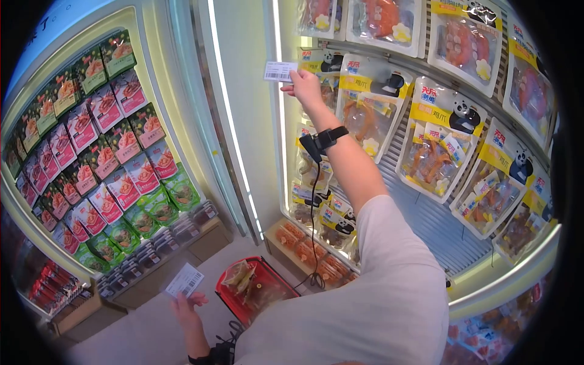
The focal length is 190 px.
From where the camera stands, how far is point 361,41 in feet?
1.086

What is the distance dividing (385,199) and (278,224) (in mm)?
1008

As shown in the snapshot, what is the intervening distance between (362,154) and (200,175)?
146.1 cm

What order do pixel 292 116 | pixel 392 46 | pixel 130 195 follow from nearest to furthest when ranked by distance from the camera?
pixel 392 46, pixel 292 116, pixel 130 195

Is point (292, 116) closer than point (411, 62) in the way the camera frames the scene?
No

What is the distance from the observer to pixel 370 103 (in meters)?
0.447

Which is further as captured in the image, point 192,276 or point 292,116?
point 292,116

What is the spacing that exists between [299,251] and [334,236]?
28.2 cm

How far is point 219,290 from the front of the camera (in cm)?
100.1

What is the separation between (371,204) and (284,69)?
0.376 meters

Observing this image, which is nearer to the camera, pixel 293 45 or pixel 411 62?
pixel 411 62

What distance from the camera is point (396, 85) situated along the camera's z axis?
14.96 inches

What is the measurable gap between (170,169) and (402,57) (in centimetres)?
135.2

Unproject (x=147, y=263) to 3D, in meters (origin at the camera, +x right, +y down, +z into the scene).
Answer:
(-1.041, 0.654, 1.068)

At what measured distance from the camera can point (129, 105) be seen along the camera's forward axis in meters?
0.698

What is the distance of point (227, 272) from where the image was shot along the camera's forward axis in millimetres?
987

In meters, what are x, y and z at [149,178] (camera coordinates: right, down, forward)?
(-0.837, -0.004, 0.980)

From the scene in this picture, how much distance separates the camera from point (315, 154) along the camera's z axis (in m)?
0.428

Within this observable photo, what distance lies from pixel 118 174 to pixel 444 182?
150.5 centimetres

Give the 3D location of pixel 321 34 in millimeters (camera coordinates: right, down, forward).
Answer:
(115, -417, 413)

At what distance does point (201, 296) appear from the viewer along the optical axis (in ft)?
1.073

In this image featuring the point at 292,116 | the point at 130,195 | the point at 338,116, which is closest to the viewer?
the point at 338,116

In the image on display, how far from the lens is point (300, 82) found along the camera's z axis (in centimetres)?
38.4
